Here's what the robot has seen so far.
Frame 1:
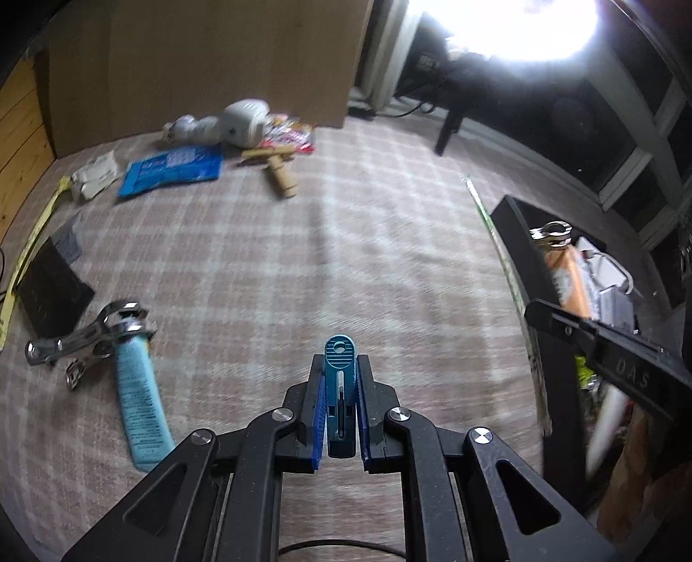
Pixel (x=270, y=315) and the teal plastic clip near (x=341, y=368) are 4 inches apart.
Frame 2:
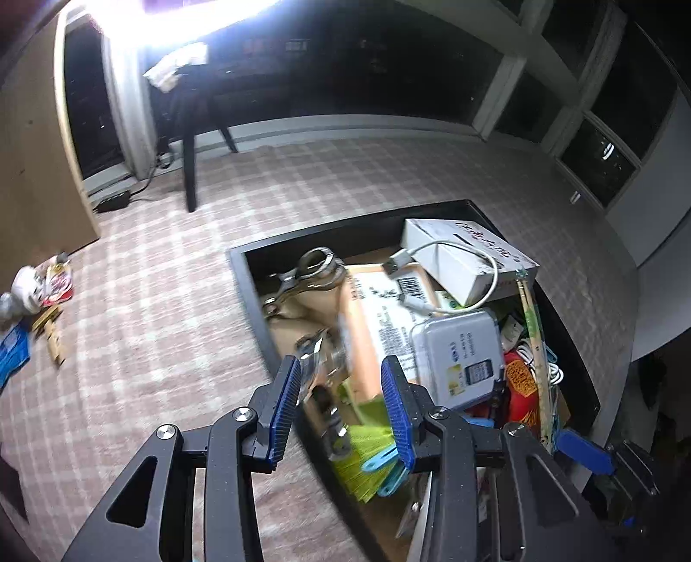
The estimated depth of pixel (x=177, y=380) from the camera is 8 inches.
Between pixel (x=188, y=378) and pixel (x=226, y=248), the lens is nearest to pixel (x=188, y=378).
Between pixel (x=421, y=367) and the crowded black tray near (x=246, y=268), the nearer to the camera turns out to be pixel (x=421, y=367).
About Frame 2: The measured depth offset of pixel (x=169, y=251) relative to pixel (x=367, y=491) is 5 inches.
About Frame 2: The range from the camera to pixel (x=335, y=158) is 16 inches.
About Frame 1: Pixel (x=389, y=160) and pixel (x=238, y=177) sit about 7 inches from each other.
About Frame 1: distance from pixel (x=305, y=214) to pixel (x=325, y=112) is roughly 7 inches
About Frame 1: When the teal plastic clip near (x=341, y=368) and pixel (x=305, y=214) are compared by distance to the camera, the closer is the teal plastic clip near (x=341, y=368).
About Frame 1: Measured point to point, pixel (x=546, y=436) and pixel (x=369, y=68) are 22 inches apart.
